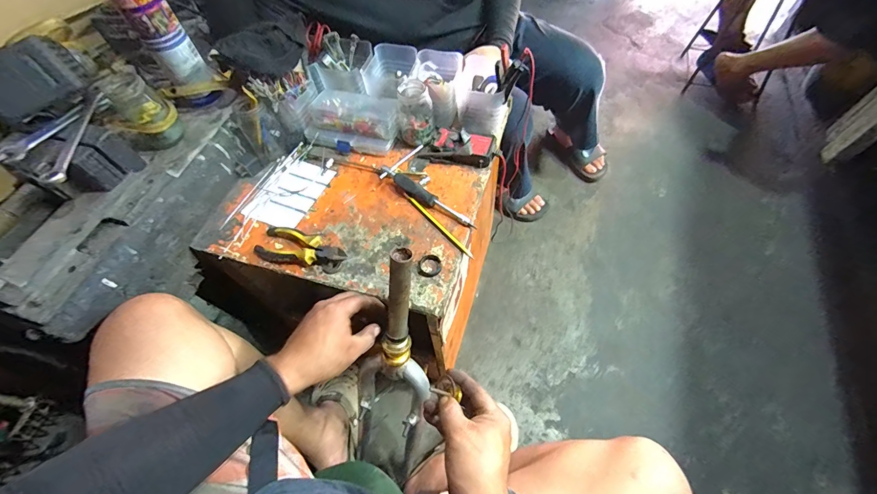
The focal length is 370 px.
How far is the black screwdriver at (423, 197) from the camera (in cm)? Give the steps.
Edges: (384, 166), (469, 227)
Real size across the line of sight ≈ 17.4 cm
Apparent size = sqrt((469 - 384)^2 + (227 - 166)^2) = 105 px
Depth = focal length * real size / apparent size = 370 * 17.4 / 105 = 61.3 cm
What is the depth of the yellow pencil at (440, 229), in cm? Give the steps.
Edges: (404, 193), (473, 258)
Real size across the line of sight ≈ 15.3 cm
Apparent size = sqrt((473 - 404)^2 + (258 - 193)^2) = 95 px
Depth = focal length * real size / apparent size = 370 * 15.3 / 95 = 59.6 cm
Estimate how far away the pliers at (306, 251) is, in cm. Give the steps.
Edges: (254, 246), (341, 263)
Real size across the line of sight ≈ 13.8 cm
Apparent size = sqrt((341 - 254)^2 + (263 - 246)^2) = 89 px
Depth = focal length * real size / apparent size = 370 * 13.8 / 89 = 57.4 cm
